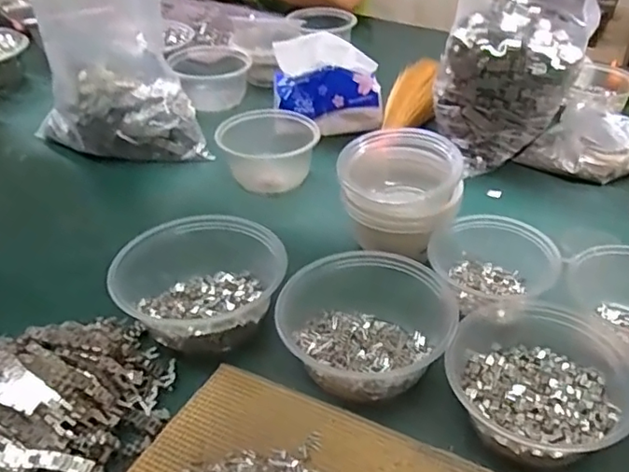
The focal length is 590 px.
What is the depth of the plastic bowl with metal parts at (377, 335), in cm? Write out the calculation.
Edge pixels: (274, 324), (458, 324)
Actual size ≈ 14.8 cm
Apparent size = 458 − 274 = 184 px
Distance from the camera = focal length × actual size ÷ apparent size = 590 × 14.8 ÷ 184 = 47.5 cm
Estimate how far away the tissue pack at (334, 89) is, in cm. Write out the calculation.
Edge pixels: (273, 85), (380, 85)
Actual size ≈ 13.9 cm
Apparent size = 380 − 273 = 107 px
Distance from the camera = focal length × actual size ÷ apparent size = 590 × 13.9 ÷ 107 = 76.6 cm
